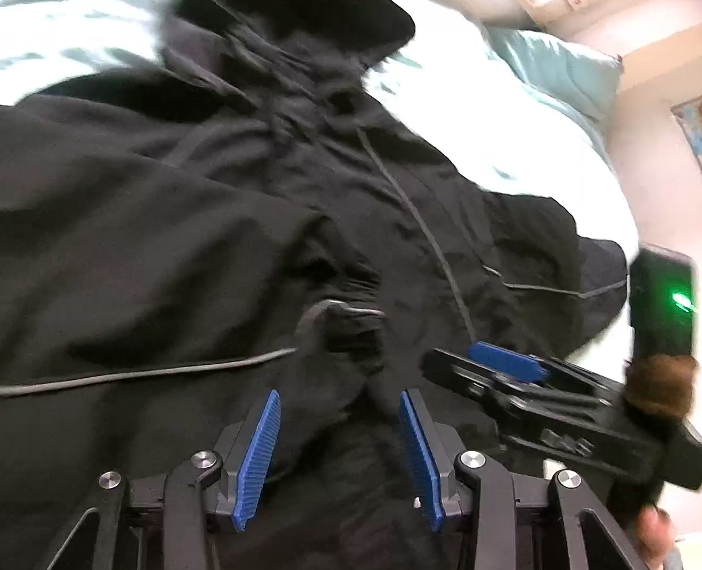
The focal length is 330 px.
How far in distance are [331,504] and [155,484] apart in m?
0.14

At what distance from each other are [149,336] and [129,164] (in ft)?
0.31

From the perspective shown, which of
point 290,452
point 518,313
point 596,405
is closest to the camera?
point 596,405

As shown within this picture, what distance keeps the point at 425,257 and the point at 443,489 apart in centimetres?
22.6

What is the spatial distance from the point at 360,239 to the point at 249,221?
0.286 feet

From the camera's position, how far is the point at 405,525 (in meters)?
0.18

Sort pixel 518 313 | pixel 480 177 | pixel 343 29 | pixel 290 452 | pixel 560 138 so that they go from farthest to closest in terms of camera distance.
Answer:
pixel 560 138 → pixel 480 177 → pixel 518 313 → pixel 343 29 → pixel 290 452

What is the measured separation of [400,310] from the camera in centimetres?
24.6

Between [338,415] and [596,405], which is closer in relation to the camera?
[596,405]

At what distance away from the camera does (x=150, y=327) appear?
13.6 centimetres

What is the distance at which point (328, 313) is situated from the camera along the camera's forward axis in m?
0.19

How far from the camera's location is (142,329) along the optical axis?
0.435ft

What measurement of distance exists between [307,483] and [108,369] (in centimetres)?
12.3

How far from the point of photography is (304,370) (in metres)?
0.18

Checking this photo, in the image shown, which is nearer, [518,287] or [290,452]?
[290,452]

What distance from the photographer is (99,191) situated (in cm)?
13.1

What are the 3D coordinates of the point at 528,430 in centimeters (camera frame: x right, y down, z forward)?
(6.6, 5.3, 10.1)

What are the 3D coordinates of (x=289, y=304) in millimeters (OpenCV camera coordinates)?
(-37, 11, 193)

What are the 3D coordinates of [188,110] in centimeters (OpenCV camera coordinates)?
(-10.4, -11.5, 17.4)

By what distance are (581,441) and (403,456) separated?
0.14 metres

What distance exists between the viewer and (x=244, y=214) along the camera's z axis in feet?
0.60

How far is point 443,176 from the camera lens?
1.066 ft

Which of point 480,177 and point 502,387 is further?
point 480,177
